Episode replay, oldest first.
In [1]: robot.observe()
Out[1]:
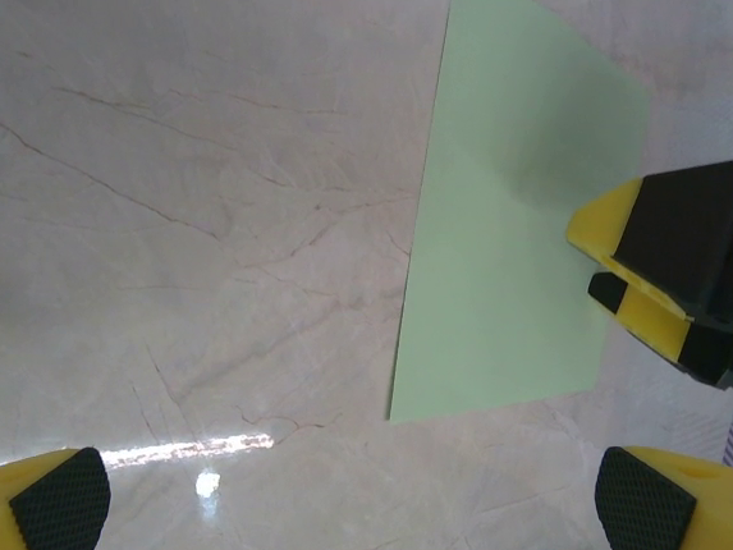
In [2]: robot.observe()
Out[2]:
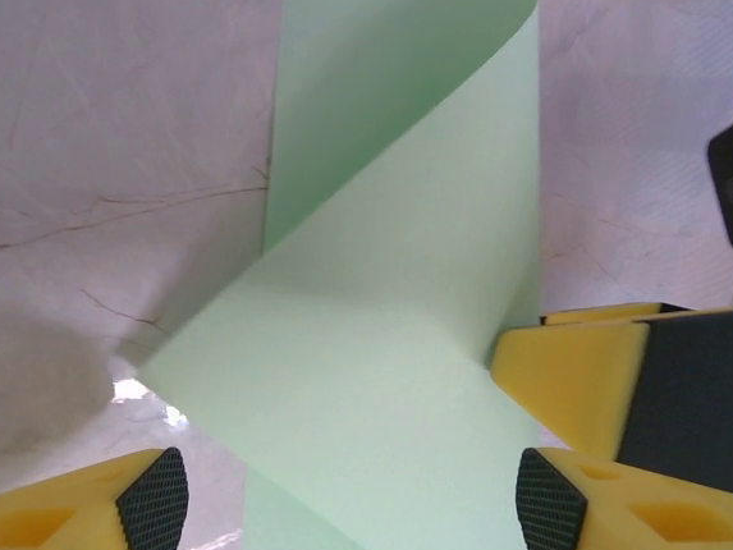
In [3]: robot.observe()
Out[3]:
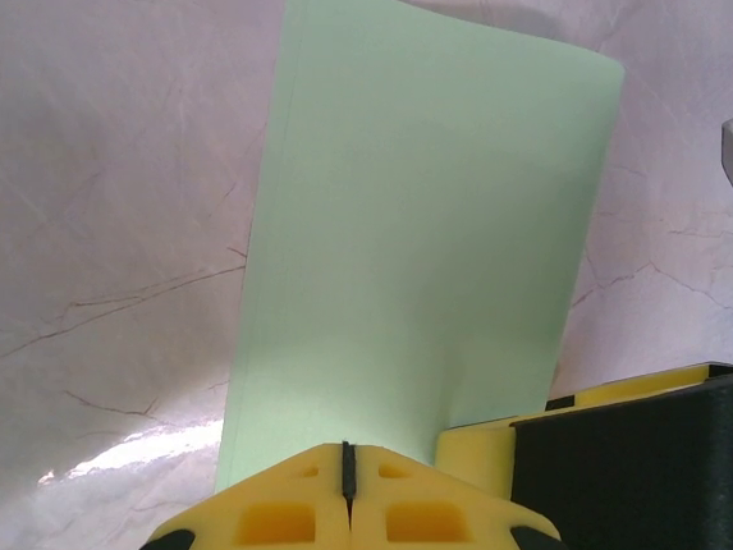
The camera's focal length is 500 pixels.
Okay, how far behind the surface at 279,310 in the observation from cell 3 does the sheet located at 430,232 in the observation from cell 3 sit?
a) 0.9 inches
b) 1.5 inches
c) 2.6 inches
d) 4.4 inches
a) 0.9 inches
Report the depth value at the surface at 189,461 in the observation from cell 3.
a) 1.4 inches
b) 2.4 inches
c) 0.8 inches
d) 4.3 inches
d) 4.3 inches
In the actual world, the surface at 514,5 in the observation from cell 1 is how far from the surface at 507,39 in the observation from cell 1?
0.6 inches.
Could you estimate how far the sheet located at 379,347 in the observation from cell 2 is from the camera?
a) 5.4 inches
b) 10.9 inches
a) 5.4 inches
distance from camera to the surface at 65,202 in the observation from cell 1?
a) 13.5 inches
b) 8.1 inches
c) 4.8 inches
c) 4.8 inches
